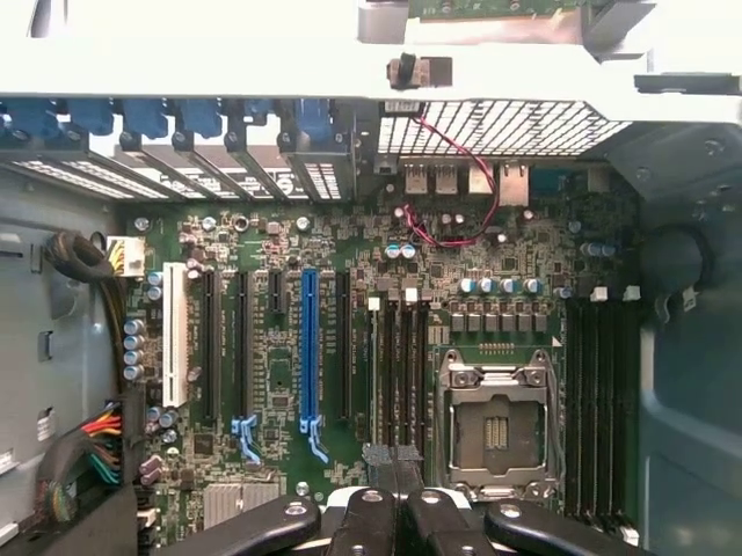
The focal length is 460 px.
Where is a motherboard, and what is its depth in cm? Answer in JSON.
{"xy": [305, 335], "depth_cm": 27.7}
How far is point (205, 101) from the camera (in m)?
0.16
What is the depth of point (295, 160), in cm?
18.7
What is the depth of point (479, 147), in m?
0.24
